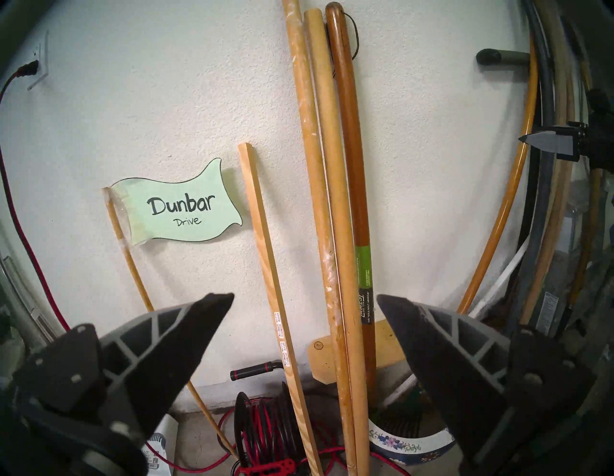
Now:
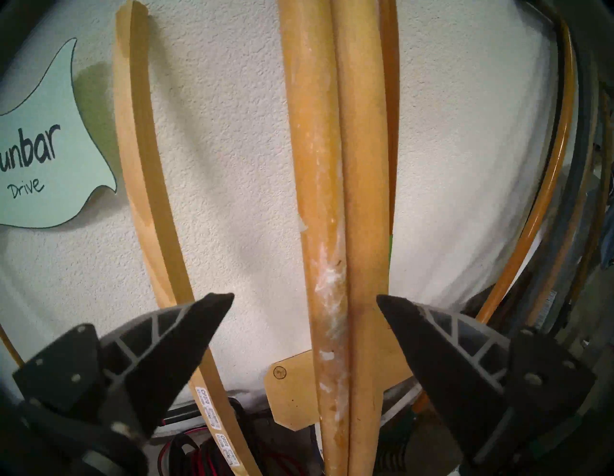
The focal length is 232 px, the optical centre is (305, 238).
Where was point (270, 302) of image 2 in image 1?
[312, 289]
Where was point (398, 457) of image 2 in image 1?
[412, 432]
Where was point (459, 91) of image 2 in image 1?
[427, 154]
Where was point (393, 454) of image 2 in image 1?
[408, 429]
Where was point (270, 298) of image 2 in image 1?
[312, 286]
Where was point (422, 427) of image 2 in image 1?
[434, 409]
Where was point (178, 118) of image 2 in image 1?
[268, 192]
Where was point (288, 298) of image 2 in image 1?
[323, 287]
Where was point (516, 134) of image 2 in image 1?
[491, 169]
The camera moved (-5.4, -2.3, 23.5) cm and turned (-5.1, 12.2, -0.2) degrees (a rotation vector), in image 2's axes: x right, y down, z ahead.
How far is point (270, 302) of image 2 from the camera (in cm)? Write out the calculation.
In image 1: (312, 289)
Lens distortion: small
With the camera's turn undone = (312, 289) rotated by (5.1, -12.2, 0.2) degrees = (262, 268)
Parallax in y = 268 - 302 = -34 px
Pixels from centre = 268 - 238 = 30 px
Depth = (focal length * move down - pixels from centre * move ahead) / parallax = (232 * (-2.3) - 30 * 23.5) / (-34) = (-533.6 - 705) / (-34) = -1238.6 / (-34) = 36.4 cm
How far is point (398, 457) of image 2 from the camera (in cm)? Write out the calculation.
In image 1: (412, 432)
Lens distortion: too large to triangulate
Depth by eye: about 50.2 cm
